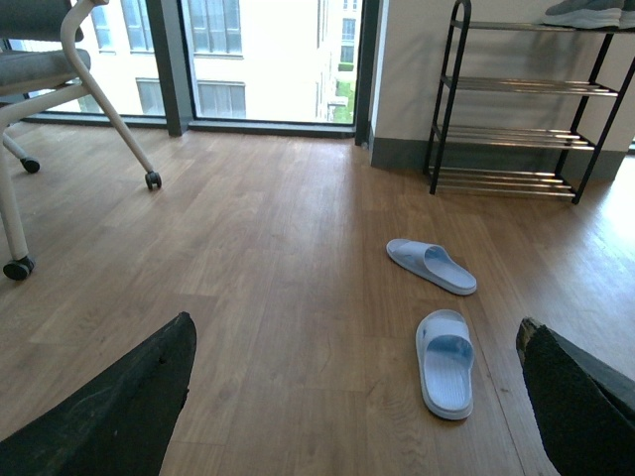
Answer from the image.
Which is further into the scene, the slipper at (427, 260) or the caster wheel at (153, 178)? Answer in a sentence. -> The more distant is the caster wheel.
What distance is there between the slipper at (427, 260) and the grey shoe at (585, 17)? No need to be exact. Tell me briefly. -> Around 0.77 meters, point to point.
Can you tell me whether the rack or the grey shoe at (585, 17) is closer to the camera? Answer in a sentence. -> The grey shoe is closer.
wondering how long the slipper at (427, 260) is
No need to be exact. Tell me briefly. -> Probably 0.23 meters.
